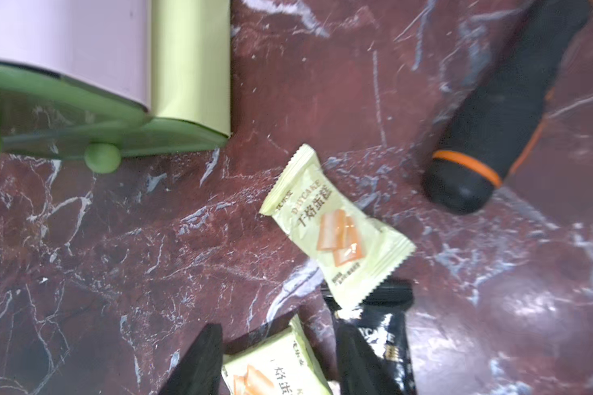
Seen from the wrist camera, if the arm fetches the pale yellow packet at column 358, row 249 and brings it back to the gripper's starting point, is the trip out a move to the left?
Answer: no
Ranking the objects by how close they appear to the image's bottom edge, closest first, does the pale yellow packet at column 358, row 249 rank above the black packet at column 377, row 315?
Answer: no
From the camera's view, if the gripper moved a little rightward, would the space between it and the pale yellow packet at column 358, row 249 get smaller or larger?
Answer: smaller
